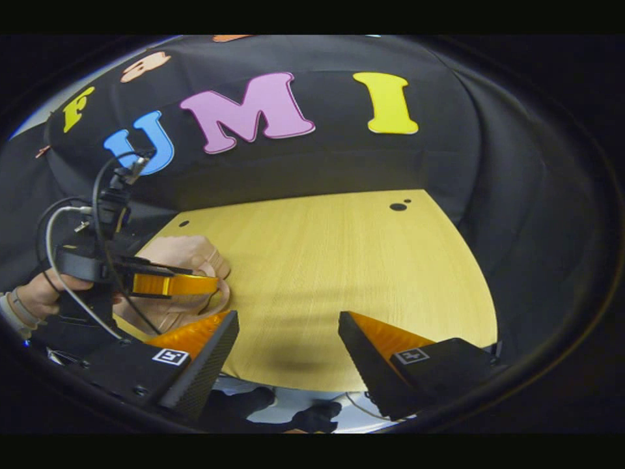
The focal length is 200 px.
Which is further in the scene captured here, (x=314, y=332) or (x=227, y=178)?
(x=227, y=178)

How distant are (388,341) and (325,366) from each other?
0.244 m

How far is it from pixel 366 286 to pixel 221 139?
655 millimetres

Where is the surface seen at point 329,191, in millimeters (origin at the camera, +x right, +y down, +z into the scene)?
(66, -183, 731)

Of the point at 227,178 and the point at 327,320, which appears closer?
the point at 327,320

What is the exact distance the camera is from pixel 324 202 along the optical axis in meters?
0.687

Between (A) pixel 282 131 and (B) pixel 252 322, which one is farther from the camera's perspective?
(A) pixel 282 131

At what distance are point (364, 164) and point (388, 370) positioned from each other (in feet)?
2.199

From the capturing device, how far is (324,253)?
0.495 m

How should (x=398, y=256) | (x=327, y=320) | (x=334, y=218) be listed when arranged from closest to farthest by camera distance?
(x=327, y=320), (x=398, y=256), (x=334, y=218)

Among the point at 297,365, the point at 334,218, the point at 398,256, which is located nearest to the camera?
the point at 297,365

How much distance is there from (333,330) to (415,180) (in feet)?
2.143

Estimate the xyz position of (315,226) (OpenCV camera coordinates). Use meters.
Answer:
(0.009, -0.028, 0.588)

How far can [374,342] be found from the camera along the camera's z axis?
0.092 meters

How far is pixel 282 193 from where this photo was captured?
743 mm

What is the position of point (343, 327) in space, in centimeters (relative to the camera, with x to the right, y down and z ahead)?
(2.7, 8.2, 13.9)

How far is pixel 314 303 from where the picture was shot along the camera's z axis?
1.242ft

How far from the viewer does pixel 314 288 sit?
0.409 metres

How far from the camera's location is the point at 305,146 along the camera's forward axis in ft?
1.894

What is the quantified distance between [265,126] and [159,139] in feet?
1.378

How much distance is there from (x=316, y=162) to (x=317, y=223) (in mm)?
239

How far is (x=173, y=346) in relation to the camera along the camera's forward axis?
0.067m

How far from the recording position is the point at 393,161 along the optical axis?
0.592m
